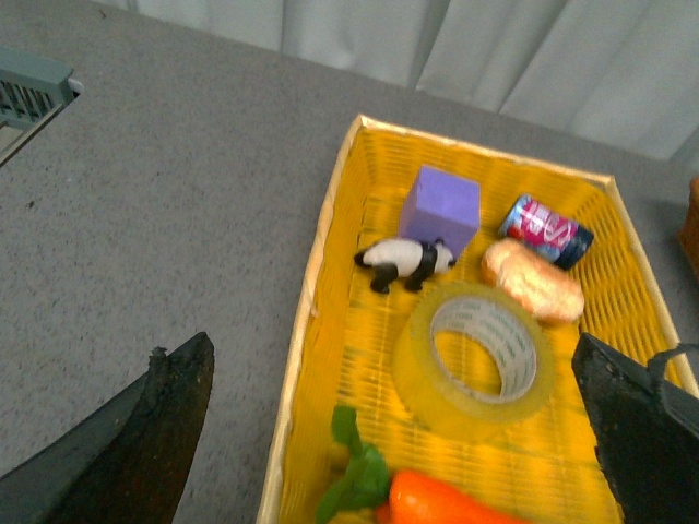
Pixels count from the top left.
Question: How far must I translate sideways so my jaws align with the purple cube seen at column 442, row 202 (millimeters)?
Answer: 72 mm to the right

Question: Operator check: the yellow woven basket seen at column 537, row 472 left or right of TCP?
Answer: right

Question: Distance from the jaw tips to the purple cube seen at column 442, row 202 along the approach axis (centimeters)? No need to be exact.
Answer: 28 cm

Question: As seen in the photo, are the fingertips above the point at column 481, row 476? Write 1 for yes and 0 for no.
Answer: 1

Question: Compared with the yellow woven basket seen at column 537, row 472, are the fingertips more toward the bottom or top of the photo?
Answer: top

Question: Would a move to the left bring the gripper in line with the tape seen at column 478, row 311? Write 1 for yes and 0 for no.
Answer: 0

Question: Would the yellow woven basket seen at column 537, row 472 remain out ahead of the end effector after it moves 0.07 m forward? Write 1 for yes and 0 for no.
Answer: 1

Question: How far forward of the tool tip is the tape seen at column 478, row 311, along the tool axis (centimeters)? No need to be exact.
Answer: 21 cm

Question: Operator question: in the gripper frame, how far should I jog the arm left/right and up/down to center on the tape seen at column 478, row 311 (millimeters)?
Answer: 95 mm to the right and 140 mm down

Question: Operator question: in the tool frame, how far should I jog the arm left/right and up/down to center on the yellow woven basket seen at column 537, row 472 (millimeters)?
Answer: 130 mm to the right and 225 mm down

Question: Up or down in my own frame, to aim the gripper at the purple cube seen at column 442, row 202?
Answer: down

